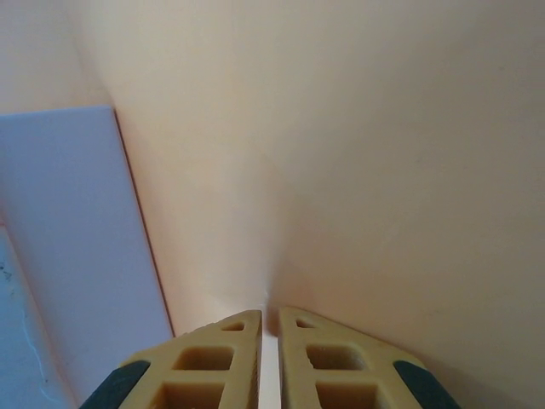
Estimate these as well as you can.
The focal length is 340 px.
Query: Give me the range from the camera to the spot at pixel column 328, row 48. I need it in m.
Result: 0.061 meters from the camera.
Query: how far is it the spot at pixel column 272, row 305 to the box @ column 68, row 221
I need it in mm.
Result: About 61 millimeters, straight-line.
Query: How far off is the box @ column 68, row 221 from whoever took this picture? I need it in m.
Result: 0.093 meters.
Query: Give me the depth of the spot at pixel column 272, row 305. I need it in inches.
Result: That's 3.6 inches.
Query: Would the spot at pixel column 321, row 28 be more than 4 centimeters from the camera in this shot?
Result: yes
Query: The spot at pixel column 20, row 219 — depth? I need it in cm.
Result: 8.4 centimeters from the camera.
